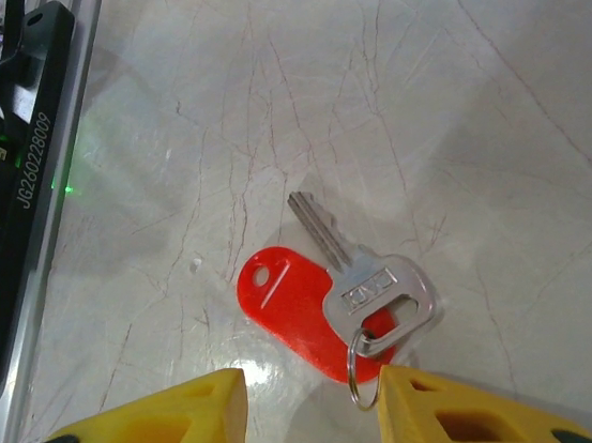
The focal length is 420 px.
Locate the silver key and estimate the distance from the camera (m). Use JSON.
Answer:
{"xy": [365, 280], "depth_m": 0.107}

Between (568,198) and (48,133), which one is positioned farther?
(48,133)

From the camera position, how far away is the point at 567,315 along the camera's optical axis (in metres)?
0.09

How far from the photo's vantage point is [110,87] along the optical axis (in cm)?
18.9

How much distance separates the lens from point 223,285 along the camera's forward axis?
0.13 m

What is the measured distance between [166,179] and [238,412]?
3.68 inches

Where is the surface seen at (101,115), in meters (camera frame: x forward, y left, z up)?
(0.184, 0.084, 0.046)

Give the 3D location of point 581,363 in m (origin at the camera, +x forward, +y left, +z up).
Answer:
(0.083, -0.058, -0.029)

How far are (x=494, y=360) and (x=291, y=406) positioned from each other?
0.05 metres

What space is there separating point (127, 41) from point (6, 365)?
146mm

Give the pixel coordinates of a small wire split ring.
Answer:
(362,376)

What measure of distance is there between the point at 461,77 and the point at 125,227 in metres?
0.12

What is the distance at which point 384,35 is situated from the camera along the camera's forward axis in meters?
0.14

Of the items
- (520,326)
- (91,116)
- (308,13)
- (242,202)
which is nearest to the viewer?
(520,326)

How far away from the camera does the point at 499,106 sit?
0.366 ft

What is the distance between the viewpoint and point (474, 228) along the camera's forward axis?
4.03 inches

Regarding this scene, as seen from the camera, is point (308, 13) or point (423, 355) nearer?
point (423, 355)

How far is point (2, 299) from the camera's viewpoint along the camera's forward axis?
0.516 feet

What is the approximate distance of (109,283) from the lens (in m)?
0.14
